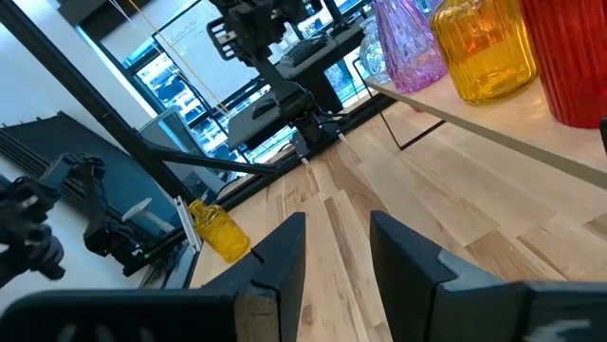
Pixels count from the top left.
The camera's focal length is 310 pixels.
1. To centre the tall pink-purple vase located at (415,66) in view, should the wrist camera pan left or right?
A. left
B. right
B
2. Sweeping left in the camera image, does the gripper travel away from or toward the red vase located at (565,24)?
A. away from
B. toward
A
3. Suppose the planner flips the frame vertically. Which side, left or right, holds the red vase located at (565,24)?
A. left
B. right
B
